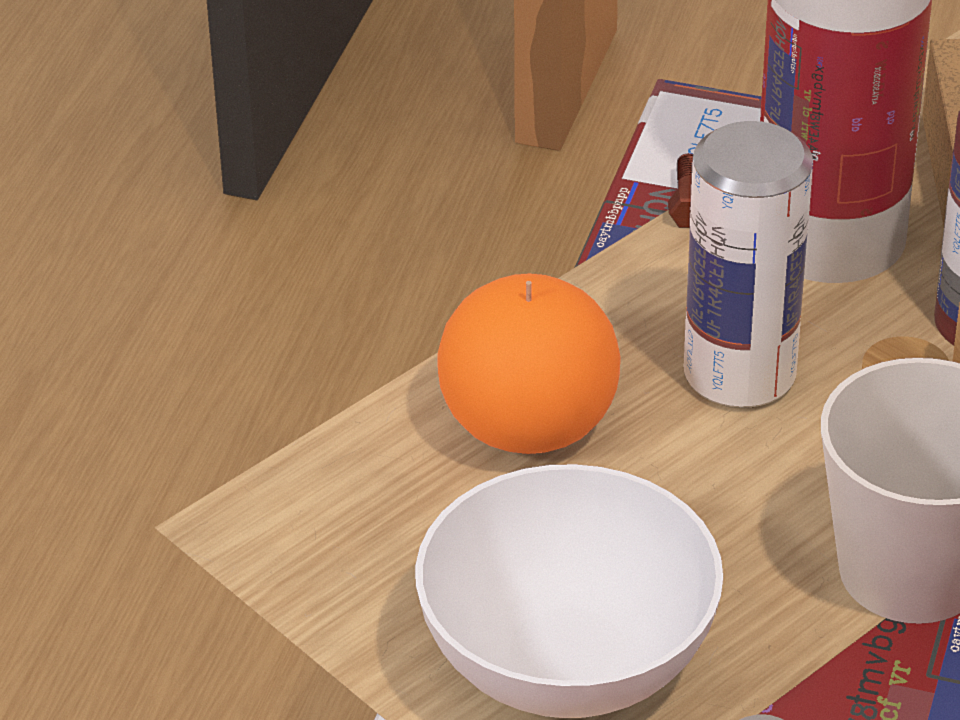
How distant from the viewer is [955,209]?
140.3 centimetres

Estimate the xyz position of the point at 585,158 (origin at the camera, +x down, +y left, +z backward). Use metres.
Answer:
(-0.198, -0.104, -2.983)

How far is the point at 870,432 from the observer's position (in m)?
1.325

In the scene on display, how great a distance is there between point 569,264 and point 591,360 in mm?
1513

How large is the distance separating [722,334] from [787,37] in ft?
0.467

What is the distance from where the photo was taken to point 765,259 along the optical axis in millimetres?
1352

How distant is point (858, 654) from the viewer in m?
1.301

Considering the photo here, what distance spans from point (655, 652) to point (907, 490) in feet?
0.474

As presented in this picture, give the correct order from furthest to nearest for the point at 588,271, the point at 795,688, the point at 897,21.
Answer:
the point at 588,271 > the point at 897,21 > the point at 795,688

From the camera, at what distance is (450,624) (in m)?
1.288

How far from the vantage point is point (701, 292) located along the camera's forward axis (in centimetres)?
137.8

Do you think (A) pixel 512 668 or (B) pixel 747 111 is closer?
(A) pixel 512 668

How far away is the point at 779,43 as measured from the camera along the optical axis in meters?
1.412

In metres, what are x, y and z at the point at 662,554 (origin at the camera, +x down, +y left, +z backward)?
(0.084, -0.079, -1.309)

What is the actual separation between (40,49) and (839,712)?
6.575ft

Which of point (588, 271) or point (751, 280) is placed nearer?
point (751, 280)

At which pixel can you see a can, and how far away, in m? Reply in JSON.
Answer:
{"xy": [746, 263], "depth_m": 1.353}

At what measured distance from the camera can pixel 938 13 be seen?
10.361 ft
